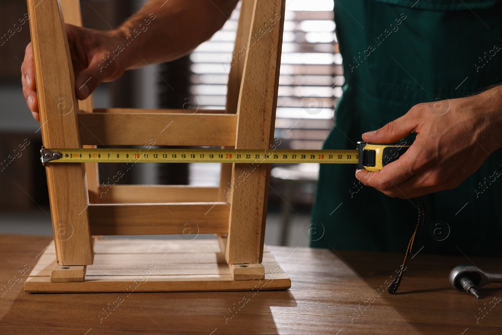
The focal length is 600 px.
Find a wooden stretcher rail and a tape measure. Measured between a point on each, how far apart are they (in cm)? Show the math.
Wooden stretcher rail: pixel (157, 129), depth ≈ 64.5 cm
Tape measure: pixel (228, 154), depth ≈ 65.3 cm
Gap in the image plane ≈ 8.1 cm
Depth gap = 65.3 - 64.5 = 0.8 cm
Distance = √(gap in the image plane² + depth gap²) = √(8.1² + 0.8²) = 8.1 cm
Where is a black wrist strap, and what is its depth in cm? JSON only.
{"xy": [410, 244], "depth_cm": 67.0}
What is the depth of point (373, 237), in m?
0.908
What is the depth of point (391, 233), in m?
0.890
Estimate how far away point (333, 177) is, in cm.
91.1
